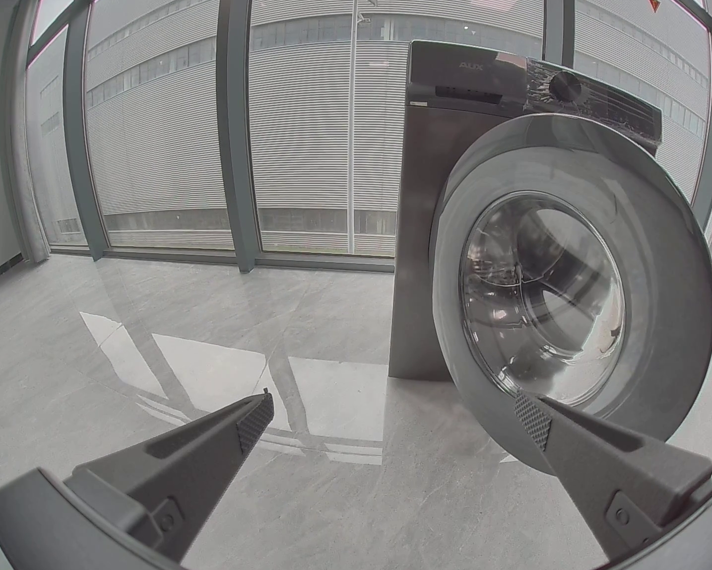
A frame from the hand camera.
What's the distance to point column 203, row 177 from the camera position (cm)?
Maybe 125.7 cm.
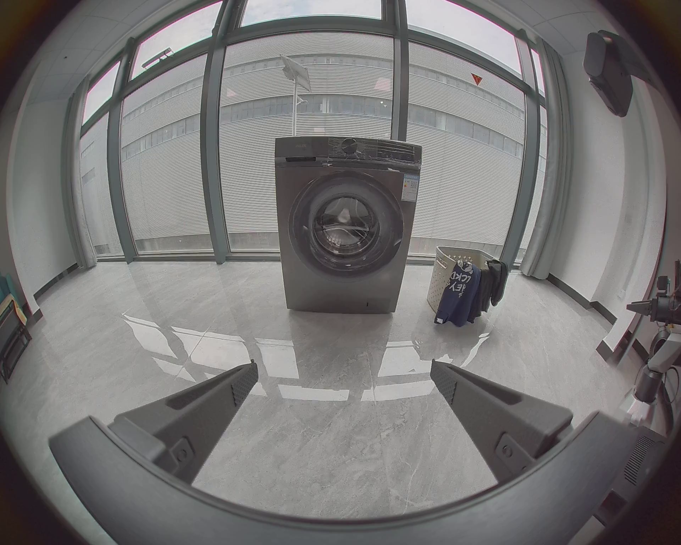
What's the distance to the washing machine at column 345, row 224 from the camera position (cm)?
Maybe 78.3 cm.
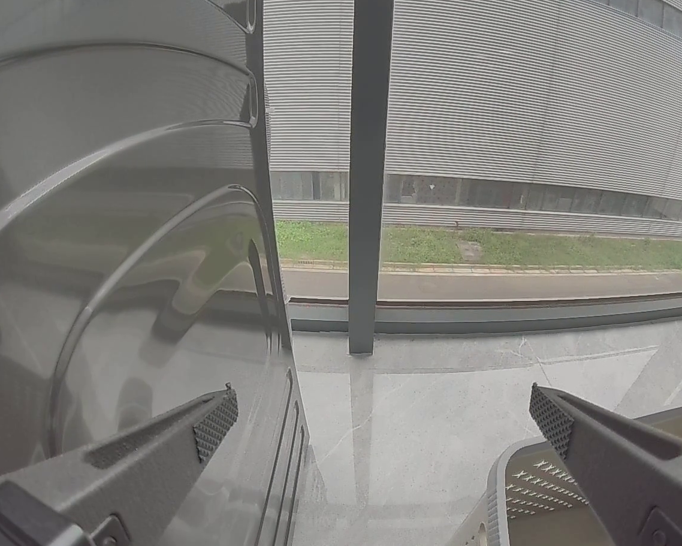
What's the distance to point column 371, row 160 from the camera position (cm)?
Maybe 56.0 cm.
